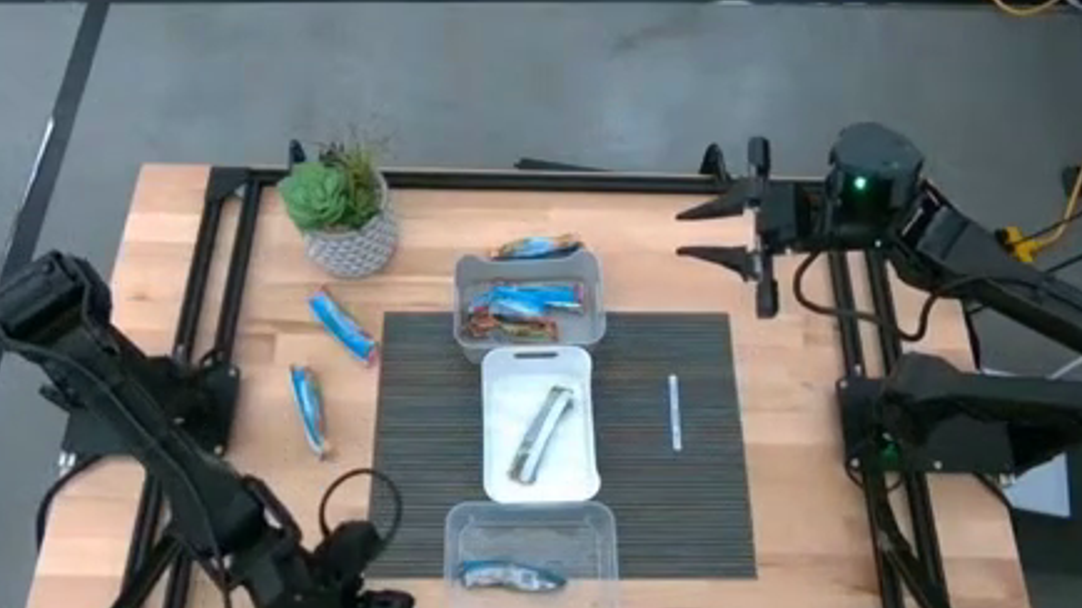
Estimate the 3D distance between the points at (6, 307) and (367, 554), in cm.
39.5
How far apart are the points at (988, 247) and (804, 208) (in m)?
0.17
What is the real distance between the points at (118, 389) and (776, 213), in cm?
59.8
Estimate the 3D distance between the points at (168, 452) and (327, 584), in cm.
19.9
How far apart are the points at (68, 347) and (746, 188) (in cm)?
63.7
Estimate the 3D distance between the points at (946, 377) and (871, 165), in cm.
32.9
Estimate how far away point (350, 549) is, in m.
0.78
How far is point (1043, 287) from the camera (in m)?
0.70
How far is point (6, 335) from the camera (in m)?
0.68
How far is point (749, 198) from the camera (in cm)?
80.7
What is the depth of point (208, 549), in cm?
67.9
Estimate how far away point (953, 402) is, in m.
0.88
